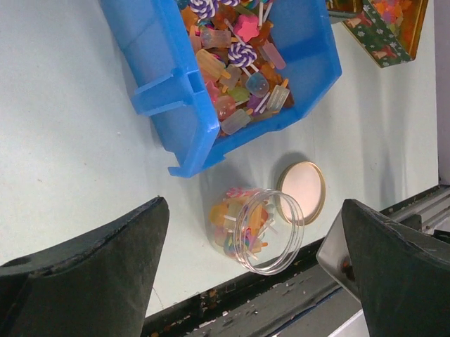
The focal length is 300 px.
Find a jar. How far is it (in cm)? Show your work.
Location: (254, 232)
Edges: (238, 262), (274, 190)
Size in the image = sqrt((274 - 238)**2 + (262 - 190)**2) = 80 px
Actual size ~ 7.8 cm
Depth = focal length * actual size / size in the image = 300 * 7.8 / 80 = 29.2 cm
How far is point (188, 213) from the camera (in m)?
0.305
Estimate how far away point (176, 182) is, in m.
0.296
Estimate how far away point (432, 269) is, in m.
0.073
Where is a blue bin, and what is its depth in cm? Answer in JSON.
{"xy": [171, 100], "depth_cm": 20.2}
